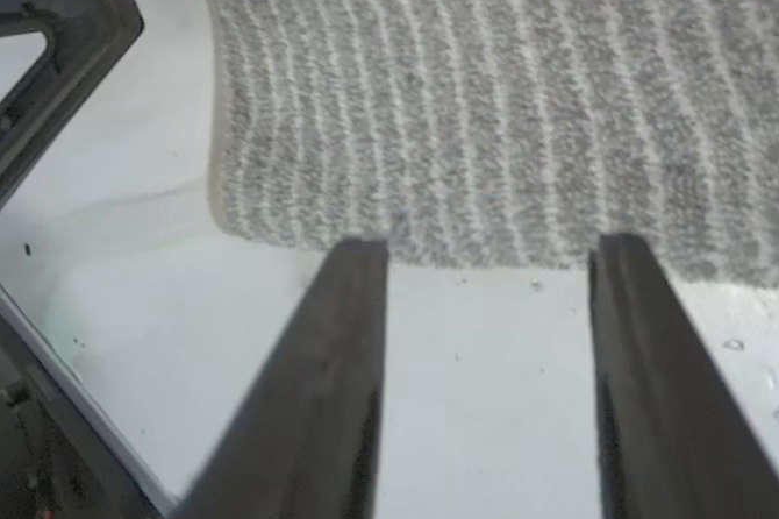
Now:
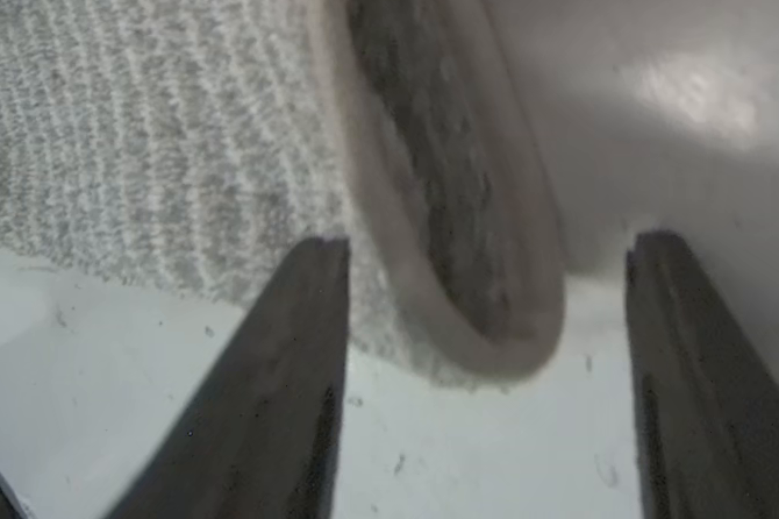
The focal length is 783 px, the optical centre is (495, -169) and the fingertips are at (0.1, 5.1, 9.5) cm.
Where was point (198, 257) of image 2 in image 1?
[600, 221]
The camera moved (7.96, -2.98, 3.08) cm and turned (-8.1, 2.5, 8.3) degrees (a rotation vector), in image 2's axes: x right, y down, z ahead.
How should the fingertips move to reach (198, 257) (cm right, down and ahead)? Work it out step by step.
Match in image 1: (600, 221)
Lens distortion: small
With the camera's turn undone = (600, 221) rotated by (8.1, -2.5, -8.3) degrees = (605, 74)
Disparity in x = 605 - 198 = 407 px
Pixels from centre = 605 - 495 = 110 px
Depth = (focal length * move right - pixels from centre * move ahead) / disparity = (783 * 7.96 - 110 * 3.08) / 407 = (6232.68 - 338.8) / 407 = 5893.88 / 407 = 14.5 cm
Right of the camera ~ -5.5 cm
Down from the camera ~ 7.4 cm
Offset = (right, down, depth) - fingertips = (-5.5, 7.4, 14.5) - (0.1, 5.1, 9.5) = (-5.6, 2.3, 5.0) cm
Would the fingertips close on that exact spot? no
